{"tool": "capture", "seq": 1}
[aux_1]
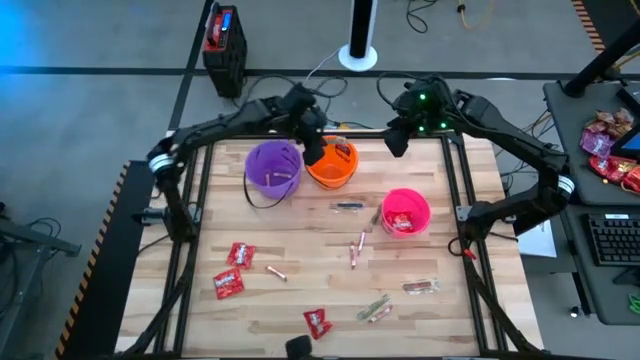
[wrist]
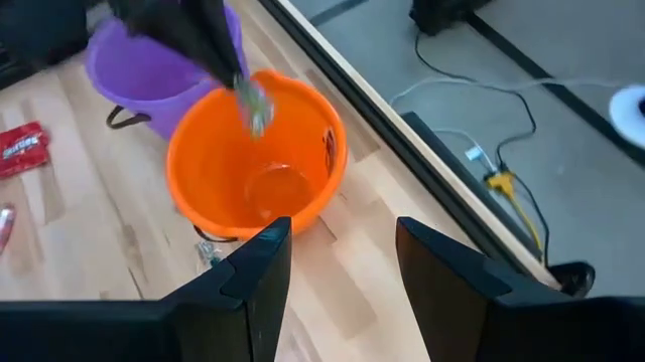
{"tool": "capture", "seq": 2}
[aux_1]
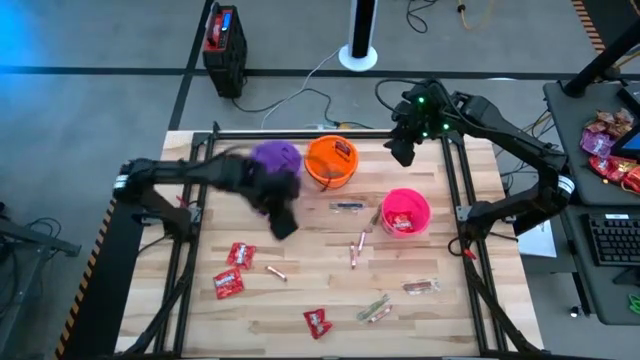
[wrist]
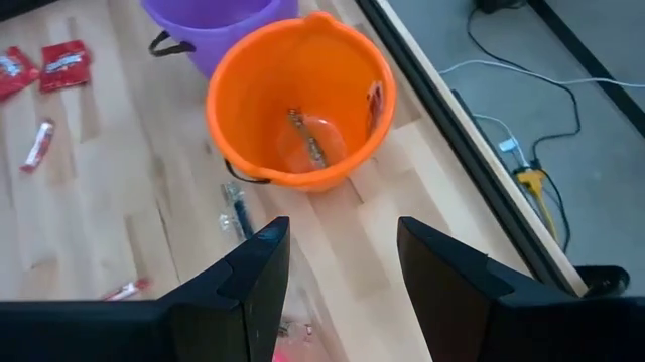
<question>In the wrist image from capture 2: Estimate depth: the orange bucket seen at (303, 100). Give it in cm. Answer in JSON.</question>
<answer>{"estimate_cm": 39.0}</answer>
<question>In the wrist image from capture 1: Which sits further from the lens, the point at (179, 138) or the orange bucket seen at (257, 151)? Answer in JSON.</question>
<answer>{"estimate": "orange bucket seen at (257, 151)"}</answer>
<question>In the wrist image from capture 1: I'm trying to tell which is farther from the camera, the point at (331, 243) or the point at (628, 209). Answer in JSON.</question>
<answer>{"estimate": "point at (628, 209)"}</answer>
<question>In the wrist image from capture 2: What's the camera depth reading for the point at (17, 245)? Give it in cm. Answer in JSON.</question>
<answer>{"estimate_cm": 40.3}</answer>
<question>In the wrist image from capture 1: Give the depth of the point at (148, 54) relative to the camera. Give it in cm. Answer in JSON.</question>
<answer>{"estimate_cm": 44.2}</answer>
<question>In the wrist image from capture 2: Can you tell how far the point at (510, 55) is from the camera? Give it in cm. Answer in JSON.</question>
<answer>{"estimate_cm": 140.1}</answer>
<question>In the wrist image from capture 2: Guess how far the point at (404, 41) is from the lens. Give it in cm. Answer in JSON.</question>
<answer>{"estimate_cm": 44.1}</answer>
